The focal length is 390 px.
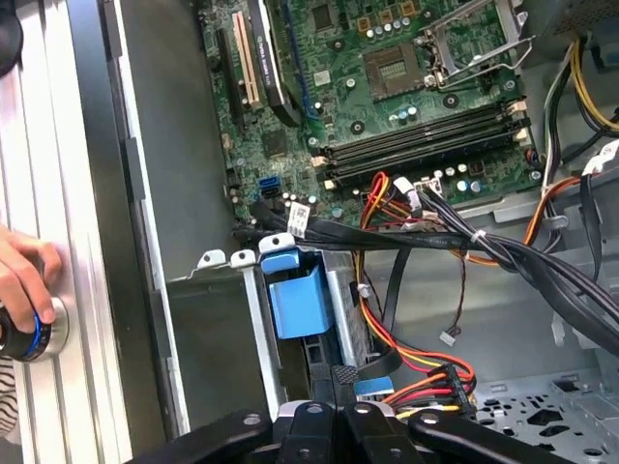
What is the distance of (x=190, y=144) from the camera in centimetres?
27.9

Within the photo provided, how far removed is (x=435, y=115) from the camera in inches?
11.85

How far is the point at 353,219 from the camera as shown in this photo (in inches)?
12.29

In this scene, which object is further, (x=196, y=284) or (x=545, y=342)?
(x=545, y=342)

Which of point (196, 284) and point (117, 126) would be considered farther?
point (196, 284)

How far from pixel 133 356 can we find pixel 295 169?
0.200 meters

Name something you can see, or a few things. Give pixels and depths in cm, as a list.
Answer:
- black connector (456,389): 18.0 cm

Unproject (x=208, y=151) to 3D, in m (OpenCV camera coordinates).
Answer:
(-0.080, -0.069, 0.312)

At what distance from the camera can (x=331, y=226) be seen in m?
0.243

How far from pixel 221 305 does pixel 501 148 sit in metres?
0.242

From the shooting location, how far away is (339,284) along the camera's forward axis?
0.627ft

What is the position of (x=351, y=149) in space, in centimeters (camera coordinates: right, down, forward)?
(3.6, -7.0, 30.9)

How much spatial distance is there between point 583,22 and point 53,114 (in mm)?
491

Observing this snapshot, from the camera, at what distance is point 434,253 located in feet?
1.026

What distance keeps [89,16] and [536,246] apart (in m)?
0.310

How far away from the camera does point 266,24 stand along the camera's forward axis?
266 mm

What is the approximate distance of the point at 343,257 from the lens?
0.803 feet

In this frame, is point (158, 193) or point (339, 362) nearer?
point (339, 362)
